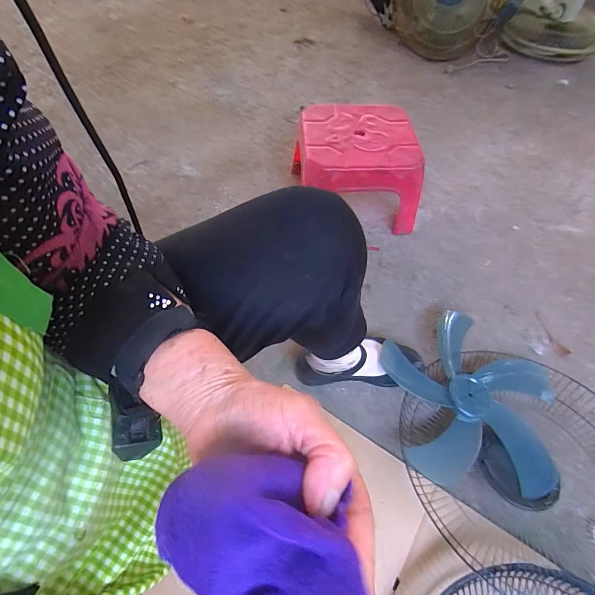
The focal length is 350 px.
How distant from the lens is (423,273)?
83.4 centimetres

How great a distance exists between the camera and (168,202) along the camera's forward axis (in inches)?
38.37

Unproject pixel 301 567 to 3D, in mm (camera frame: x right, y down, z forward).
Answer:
(1, 101, 130)

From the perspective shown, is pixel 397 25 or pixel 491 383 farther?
pixel 397 25

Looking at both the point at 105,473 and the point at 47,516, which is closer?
the point at 47,516

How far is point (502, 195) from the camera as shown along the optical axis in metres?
1.002

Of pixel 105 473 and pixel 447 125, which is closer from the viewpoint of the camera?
pixel 105 473

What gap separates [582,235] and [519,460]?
2.194 feet

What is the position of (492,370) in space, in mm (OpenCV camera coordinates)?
(353, 133, 628)

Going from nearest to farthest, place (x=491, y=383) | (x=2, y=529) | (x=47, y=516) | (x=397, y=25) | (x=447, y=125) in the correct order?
1. (x=2, y=529)
2. (x=47, y=516)
3. (x=491, y=383)
4. (x=447, y=125)
5. (x=397, y=25)

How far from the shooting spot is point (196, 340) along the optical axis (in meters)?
0.232

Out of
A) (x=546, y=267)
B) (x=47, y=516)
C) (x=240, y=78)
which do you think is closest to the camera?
(x=47, y=516)

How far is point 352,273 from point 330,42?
1.823m

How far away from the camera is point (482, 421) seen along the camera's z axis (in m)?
0.603

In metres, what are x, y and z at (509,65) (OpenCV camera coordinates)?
(0.895, -0.982, 1.466)

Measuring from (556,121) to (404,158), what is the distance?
34.33 inches

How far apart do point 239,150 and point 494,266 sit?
82.9 cm

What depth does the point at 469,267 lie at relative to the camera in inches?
33.15

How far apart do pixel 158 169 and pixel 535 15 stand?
153.7 centimetres

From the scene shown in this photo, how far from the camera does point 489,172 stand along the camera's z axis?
1082 millimetres

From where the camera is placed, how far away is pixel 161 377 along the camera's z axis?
0.740 ft

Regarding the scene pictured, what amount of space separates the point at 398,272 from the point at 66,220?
0.734 metres

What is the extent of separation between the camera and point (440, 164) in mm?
1091
